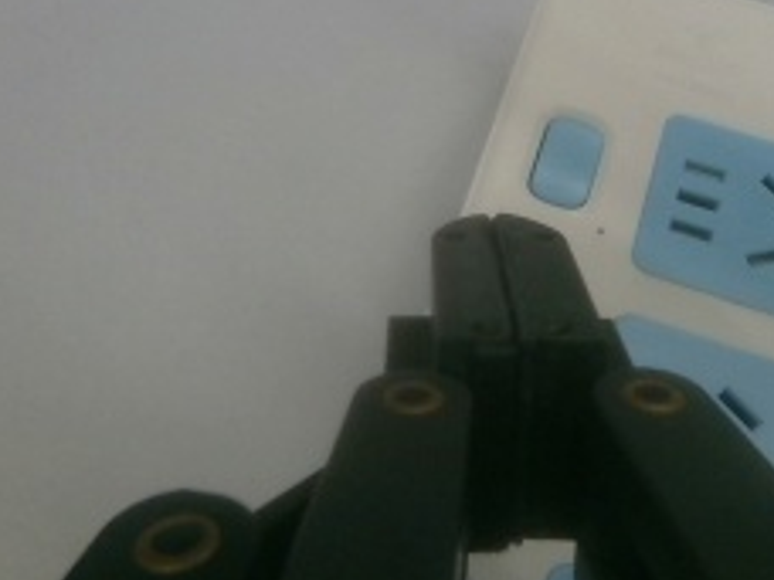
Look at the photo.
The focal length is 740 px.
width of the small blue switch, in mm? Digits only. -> 11
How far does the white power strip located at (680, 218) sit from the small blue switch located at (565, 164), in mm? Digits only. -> 23
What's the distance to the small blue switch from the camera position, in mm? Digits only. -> 140
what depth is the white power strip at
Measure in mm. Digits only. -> 136
